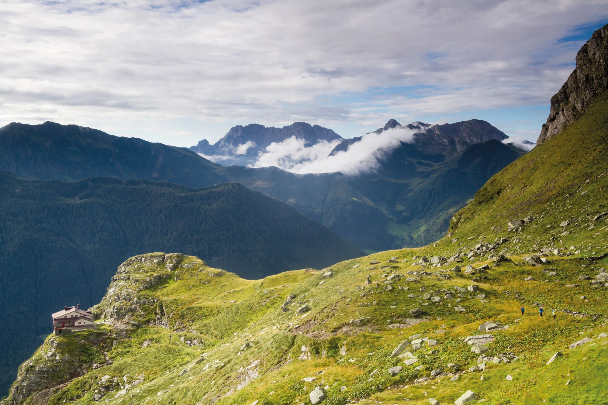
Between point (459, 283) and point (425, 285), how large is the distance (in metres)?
6.06

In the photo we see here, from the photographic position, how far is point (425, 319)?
50594 mm

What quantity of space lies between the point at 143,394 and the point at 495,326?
71.0 m

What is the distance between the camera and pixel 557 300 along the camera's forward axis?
5003cm

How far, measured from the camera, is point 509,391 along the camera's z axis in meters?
26.6

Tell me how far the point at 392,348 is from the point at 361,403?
1247 cm

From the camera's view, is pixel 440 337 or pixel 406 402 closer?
pixel 406 402

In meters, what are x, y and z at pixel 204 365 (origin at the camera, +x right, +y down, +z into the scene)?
(-21.49, 35.19, 72.56)

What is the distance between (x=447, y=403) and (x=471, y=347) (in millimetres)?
10746

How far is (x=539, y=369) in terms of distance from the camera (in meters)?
28.1

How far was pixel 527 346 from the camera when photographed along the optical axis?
112 feet

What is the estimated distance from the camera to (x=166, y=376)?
79500mm

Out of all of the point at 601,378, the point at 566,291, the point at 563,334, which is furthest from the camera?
the point at 566,291

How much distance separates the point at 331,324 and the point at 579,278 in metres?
42.5

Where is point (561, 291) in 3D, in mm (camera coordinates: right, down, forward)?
(40397, 14014, 52875)

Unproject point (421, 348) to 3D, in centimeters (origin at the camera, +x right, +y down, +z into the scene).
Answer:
(1409, 1750, 4053)

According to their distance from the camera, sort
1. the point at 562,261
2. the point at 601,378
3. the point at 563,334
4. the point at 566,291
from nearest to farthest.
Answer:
1. the point at 601,378
2. the point at 563,334
3. the point at 566,291
4. the point at 562,261

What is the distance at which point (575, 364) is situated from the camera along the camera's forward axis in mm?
26375

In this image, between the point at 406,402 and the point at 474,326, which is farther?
the point at 474,326

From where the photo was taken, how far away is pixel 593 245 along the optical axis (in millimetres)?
68312

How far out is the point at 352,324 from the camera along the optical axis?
53188mm

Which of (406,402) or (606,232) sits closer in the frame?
(406,402)

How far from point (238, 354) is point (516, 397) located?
173ft
